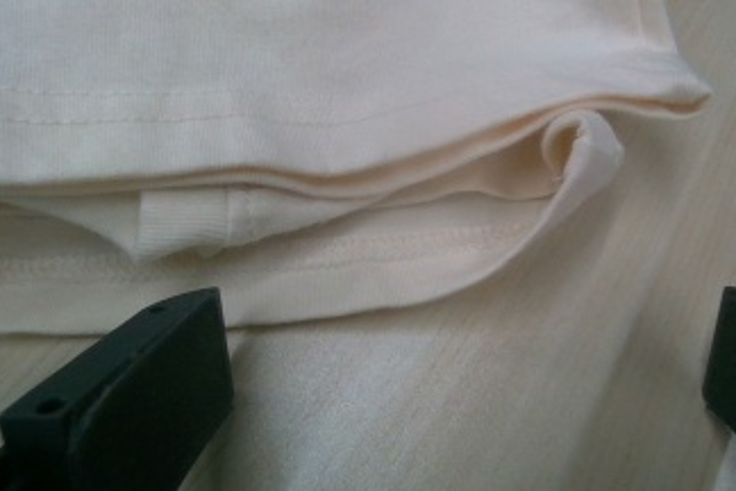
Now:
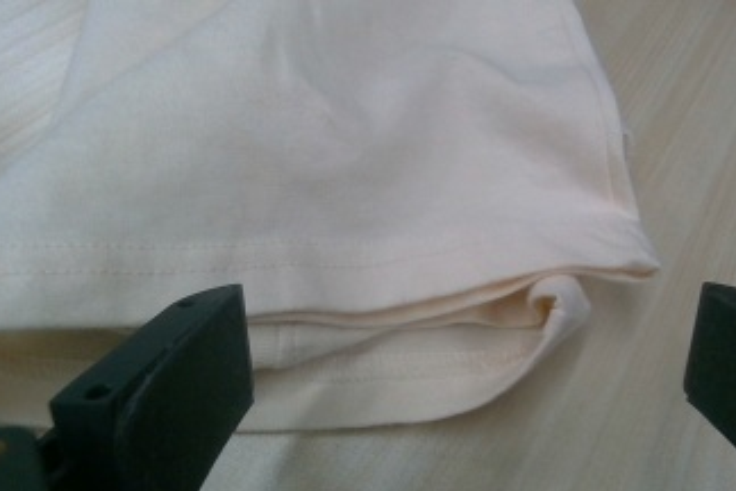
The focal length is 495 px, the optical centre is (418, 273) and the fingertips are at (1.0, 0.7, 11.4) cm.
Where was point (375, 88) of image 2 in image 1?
out of view
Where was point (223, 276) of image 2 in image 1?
[152, 128]
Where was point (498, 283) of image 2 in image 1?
[503, 124]
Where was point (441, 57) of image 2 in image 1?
out of view
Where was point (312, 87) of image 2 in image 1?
out of view
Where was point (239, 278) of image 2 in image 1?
[173, 130]
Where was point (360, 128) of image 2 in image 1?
out of view
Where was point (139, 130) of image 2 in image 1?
out of view
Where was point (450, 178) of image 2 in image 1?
[440, 23]
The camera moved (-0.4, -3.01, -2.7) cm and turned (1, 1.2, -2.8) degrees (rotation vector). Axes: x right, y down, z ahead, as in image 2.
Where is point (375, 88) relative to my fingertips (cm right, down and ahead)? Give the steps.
Match in image 1: out of view, so can't triangulate
Depth by eye ≈ 15.2 cm
Right of the camera = (x − centre x) × depth ÷ focal length = (375 − 418) × 15.2 ÷ 495 = -1.3 cm
Down from the camera = (y − centre y) × depth ÷ focal length = (88 − 273) × 15.2 ÷ 495 = -5.7 cm
Offset = (right, down, depth) − fingertips = (-1.3, -5.7, 15.2) − (1.0, 0.7, 11.4) = (-2.3, -6.4, 3.8) cm
If I closed now, would that point be between the fingertips? no
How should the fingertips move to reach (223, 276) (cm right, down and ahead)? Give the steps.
Match in image 1: (152, 128)
Lens distortion: small
With the camera's turn undone = (152, 128) rotated by (-1, -1.2, 2.8) degrees = (147, 123)
Shift in y = 123 − 276 = -153 px
Pixels from centre = 123 − 273 = -150 px
Depth = (focal length × move down − pixels from centre × move ahead) ÷ shift = (495 × (-3.01) − (-150) × (-2.7)) ÷ (-153) = (-1489.95 − 405) ÷ (-153) = -1894.95 ÷ (-153) = 12.4 cm
Right of the camera = (x − centre x) × depth ÷ focal length = (223 − 418) × 12.4 ÷ 495 = -4.9 cm
Down from the camera = (y − centre y) × depth ÷ focal length = (276 − 273) × 12.4 ÷ 495 = 0.1 cm
Offset = (right, down, depth) − fingertips = (-4.9, 0.1, 12.4) − (1.0, 0.7, 11.4) = (-5.9, -0.6, 1.0) cm
If I closed now, would that point be between the fingertips? no
